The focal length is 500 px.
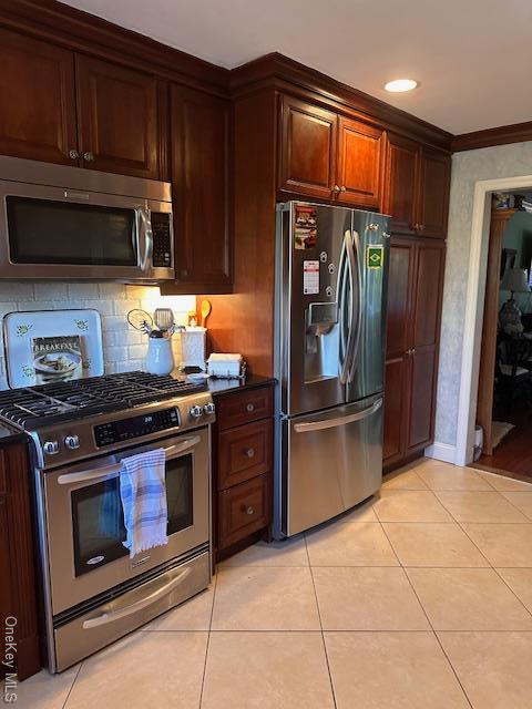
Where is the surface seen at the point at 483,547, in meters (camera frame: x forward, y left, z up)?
(2.62, -1.15, -1.02)

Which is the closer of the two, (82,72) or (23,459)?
(23,459)

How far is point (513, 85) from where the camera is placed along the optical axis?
2.55m

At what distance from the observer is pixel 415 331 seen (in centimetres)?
345

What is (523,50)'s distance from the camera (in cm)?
215

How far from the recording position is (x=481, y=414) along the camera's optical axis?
398 centimetres

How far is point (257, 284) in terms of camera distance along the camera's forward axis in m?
2.49

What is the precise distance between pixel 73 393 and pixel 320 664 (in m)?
1.40

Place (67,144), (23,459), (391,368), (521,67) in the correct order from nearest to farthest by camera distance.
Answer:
(23,459), (67,144), (521,67), (391,368)

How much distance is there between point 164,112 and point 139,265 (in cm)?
73

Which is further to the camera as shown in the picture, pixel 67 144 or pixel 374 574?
pixel 374 574

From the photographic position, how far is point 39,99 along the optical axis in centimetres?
186

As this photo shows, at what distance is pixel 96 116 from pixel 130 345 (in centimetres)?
106

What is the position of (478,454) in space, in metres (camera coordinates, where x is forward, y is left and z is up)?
(3.92, -1.67, -0.79)

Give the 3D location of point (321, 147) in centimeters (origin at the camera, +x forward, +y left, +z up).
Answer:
(255, -29, 106)

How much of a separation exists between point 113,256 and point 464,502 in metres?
2.55

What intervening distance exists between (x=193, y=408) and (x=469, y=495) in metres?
2.13

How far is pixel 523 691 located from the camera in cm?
171

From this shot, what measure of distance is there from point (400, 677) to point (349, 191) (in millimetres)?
2271

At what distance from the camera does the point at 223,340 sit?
271 centimetres

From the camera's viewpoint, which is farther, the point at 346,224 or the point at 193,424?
the point at 346,224

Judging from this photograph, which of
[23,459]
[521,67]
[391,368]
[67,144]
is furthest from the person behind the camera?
[391,368]

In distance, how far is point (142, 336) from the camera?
2.58m
